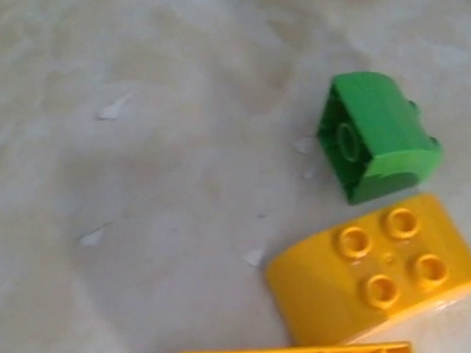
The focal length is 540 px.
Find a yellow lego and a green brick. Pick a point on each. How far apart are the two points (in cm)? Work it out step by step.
Yellow lego: at (399, 262), depth ≈ 15.5 cm
Green brick: at (378, 147), depth ≈ 15.6 cm
Difference across the image ≈ 3.4 cm
Depth difference = 15.6 - 15.5 = 0.1 cm
Straight-line distance = √(difference across the image² + depth difference²) = √(3.4² + 0.1²) = 3.4 cm
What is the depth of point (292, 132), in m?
0.20
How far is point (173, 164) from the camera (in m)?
0.19
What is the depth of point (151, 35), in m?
0.21
